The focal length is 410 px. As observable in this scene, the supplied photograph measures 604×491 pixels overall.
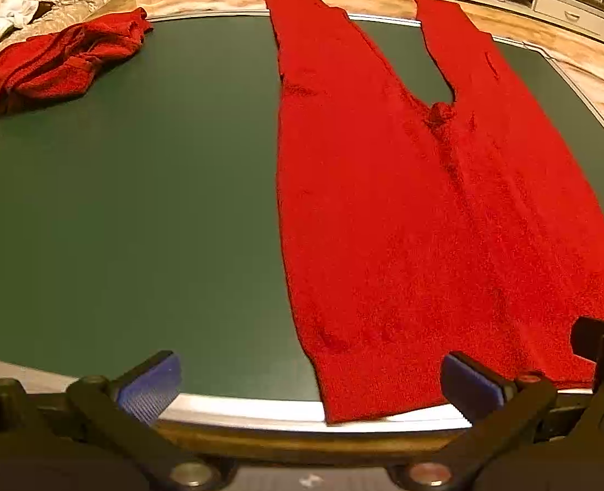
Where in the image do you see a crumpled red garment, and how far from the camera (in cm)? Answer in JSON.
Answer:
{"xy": [60, 59], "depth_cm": 39.6}

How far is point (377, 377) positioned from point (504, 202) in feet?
0.611

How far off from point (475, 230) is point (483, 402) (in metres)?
0.206

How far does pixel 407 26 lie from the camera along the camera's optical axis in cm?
55.7

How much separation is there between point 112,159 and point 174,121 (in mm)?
72

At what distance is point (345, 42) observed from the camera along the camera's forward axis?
0.488m

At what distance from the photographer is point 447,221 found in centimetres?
28.5

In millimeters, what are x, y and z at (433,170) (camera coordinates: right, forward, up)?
(108, 322, 62)

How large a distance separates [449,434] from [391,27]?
56.5 cm

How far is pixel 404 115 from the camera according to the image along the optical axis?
1.221ft

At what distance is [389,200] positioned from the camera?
0.298 m

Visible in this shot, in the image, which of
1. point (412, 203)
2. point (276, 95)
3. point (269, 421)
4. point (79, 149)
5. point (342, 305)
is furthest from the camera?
point (276, 95)

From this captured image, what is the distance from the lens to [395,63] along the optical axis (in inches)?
18.12

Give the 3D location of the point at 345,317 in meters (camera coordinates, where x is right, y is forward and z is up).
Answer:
(0.025, 0.234, -0.042)

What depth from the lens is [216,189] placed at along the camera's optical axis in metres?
0.307

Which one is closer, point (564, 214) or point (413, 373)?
point (413, 373)

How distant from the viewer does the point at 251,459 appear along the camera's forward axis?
203mm

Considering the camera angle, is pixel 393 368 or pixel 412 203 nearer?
pixel 393 368

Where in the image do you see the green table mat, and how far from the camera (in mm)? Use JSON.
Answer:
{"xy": [115, 215], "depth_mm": 290}
